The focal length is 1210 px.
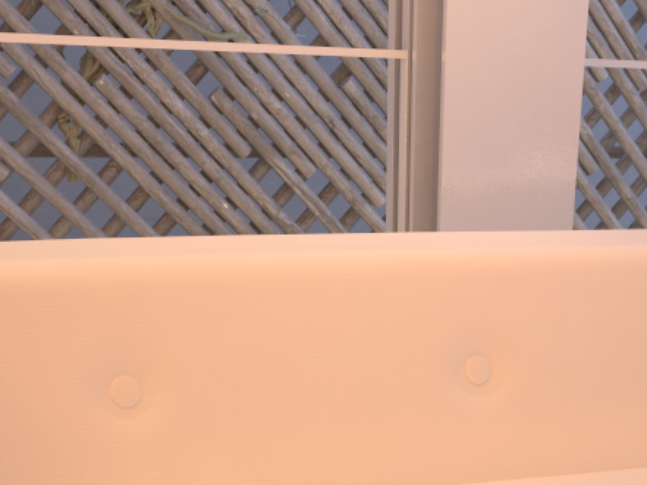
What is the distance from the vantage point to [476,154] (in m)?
1.26

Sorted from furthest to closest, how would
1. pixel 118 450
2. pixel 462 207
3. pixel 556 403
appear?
1. pixel 462 207
2. pixel 556 403
3. pixel 118 450

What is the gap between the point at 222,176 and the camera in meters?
2.81

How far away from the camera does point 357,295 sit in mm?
835

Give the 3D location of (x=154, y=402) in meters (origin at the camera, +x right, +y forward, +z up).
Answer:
(-0.11, 0.78, -0.10)

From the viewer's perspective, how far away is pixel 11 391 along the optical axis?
0.76 metres

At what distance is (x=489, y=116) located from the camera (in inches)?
49.4

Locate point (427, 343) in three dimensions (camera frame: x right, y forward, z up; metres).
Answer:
(0.07, 0.84, -0.07)

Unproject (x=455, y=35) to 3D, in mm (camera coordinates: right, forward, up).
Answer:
(127, 1235, 185)

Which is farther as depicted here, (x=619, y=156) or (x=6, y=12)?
(x=619, y=156)

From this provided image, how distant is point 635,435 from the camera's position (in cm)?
87

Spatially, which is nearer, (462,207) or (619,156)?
(462,207)

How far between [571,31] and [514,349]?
504 millimetres

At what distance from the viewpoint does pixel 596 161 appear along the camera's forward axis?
322 cm

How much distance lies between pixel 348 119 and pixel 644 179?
33.9 inches

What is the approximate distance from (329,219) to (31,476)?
2.19 metres

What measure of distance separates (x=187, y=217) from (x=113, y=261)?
200 centimetres

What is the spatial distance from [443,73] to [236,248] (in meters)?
0.45

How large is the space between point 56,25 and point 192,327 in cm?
340

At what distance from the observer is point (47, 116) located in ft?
8.92

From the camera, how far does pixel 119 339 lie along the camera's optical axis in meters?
0.79

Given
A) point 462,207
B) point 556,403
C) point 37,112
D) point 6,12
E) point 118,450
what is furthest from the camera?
point 37,112
